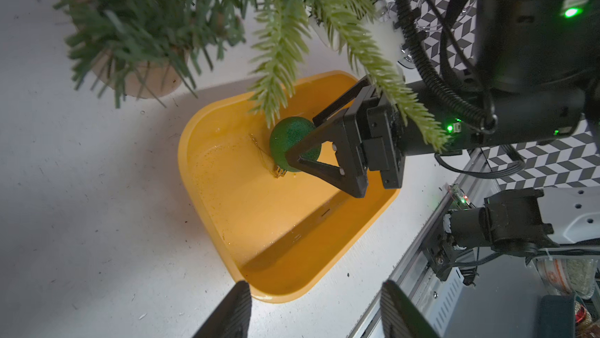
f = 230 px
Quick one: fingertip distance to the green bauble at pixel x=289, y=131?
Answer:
15.5 centimetres
